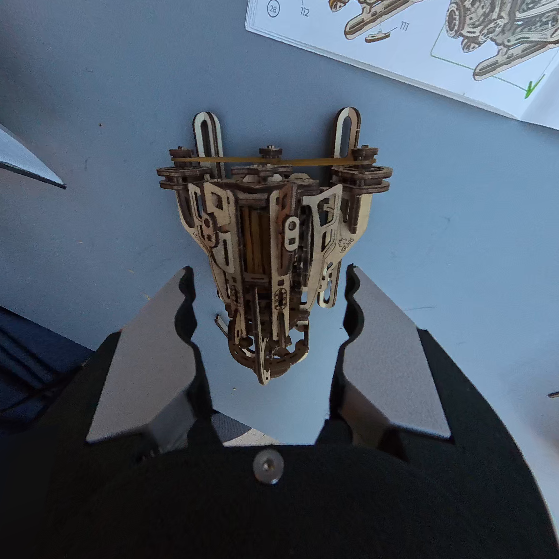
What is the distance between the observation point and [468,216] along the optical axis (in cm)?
17.4

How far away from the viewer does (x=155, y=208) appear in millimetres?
198

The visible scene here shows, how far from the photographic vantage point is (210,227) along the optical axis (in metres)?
0.12

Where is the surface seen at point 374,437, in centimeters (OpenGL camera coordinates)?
(2.4, -4.0, -6.4)

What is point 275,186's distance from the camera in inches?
4.35

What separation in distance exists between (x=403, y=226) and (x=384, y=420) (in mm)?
153

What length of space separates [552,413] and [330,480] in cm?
34.3

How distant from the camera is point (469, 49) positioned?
0.13 m

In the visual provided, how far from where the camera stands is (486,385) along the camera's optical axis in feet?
0.81

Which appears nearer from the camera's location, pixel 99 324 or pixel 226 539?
pixel 226 539

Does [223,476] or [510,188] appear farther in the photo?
[510,188]

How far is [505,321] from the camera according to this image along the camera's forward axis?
0.688ft

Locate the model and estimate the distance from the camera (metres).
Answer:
[271, 246], 0.117 metres

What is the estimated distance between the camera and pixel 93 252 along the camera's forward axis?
22.6 centimetres

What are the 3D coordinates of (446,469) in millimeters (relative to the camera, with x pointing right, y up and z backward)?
(34, -39, -53)

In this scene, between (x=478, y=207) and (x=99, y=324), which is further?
(x=99, y=324)

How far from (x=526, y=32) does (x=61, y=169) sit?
0.933ft

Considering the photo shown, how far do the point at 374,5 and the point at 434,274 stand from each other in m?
0.16
